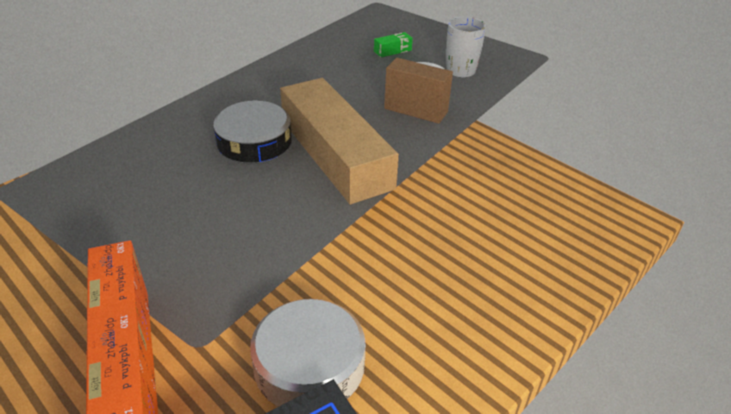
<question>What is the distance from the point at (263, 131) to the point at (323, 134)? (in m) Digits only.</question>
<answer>0.071</answer>
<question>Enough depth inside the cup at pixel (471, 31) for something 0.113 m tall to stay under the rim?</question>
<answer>No.</answer>
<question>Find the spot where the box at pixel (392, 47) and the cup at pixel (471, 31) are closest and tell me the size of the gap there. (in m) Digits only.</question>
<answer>0.064</answer>
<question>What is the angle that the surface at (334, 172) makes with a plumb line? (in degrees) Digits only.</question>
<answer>0</answer>
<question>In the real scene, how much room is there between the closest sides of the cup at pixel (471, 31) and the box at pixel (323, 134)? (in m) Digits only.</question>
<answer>0.194</answer>
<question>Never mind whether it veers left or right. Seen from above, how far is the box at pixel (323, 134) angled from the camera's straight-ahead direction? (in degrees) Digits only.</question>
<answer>30</answer>
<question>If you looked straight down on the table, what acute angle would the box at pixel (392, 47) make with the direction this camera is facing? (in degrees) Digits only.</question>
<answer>60</answer>
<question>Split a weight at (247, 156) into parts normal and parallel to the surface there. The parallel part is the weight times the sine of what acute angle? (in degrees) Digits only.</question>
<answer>90</answer>
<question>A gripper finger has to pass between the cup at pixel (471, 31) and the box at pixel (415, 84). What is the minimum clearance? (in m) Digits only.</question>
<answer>0.090</answer>
